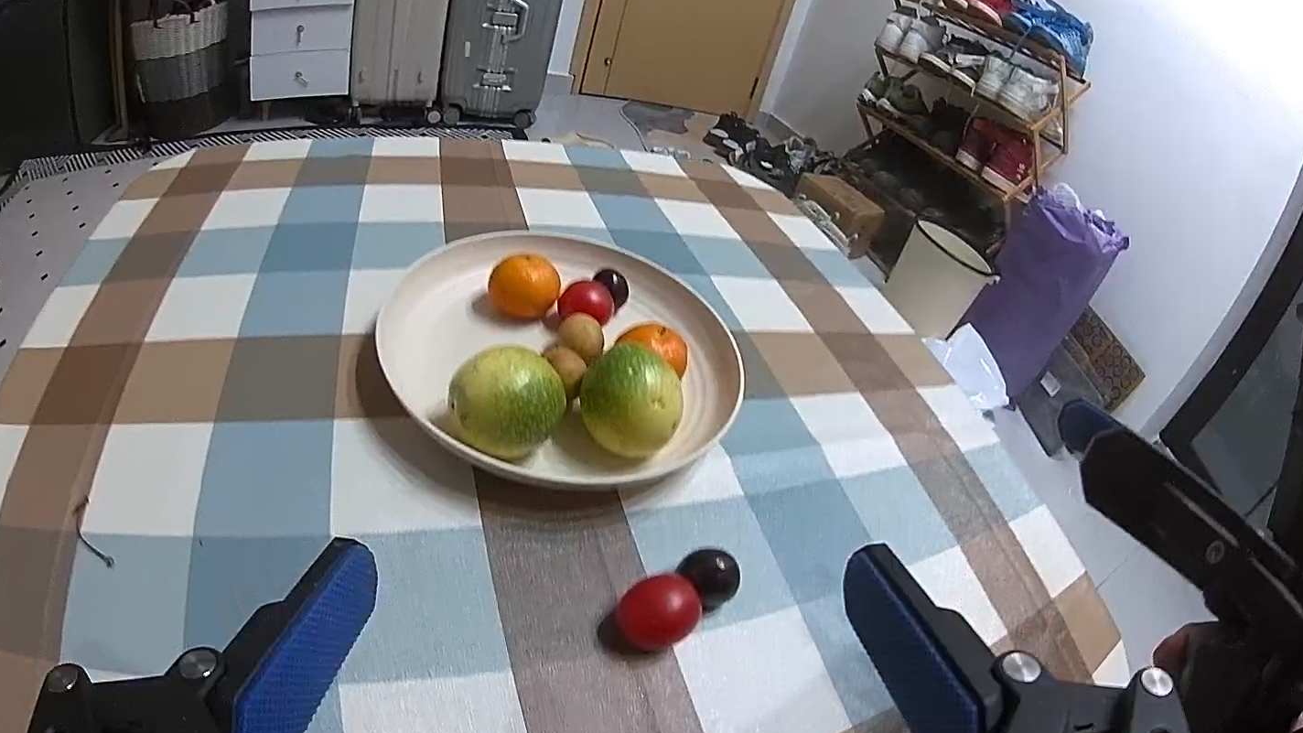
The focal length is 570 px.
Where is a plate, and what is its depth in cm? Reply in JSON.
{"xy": [439, 317], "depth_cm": 31.0}
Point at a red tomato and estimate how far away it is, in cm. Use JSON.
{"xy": [658, 610], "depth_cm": 19.5}
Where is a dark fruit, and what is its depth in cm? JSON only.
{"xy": [708, 569], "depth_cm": 21.7}
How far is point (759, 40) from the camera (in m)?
2.179
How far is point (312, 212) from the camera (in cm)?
37.3
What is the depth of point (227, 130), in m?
1.395
